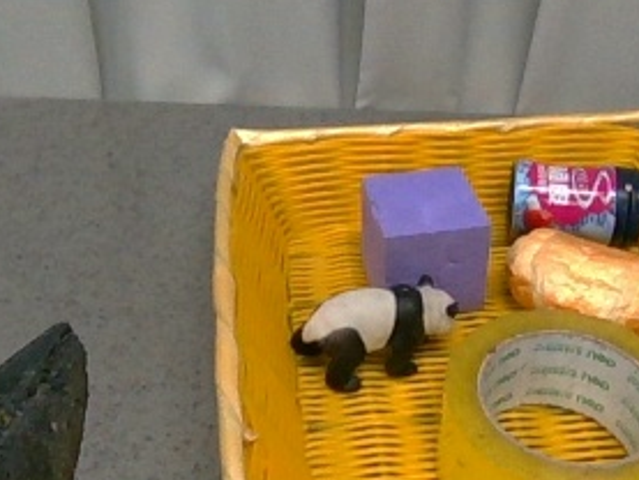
Q1. what depth is pixel column 395, row 139 at
Round it.
A1. 58 centimeters

Q2. What's the depth of pixel column 243, row 109 in this frame? Round it.
A2. 73 centimeters

Q3. Which lies at the greater depth: pixel column 257, row 105 or pixel column 487, row 444?
A3. pixel column 257, row 105

Q4. What's the z-distance of pixel column 58, row 388 from the camera? Round it.
A4. 9 centimeters

Q5. Estimate how far from the lens pixel column 372, row 225 is. Round it.
A5. 50 centimeters

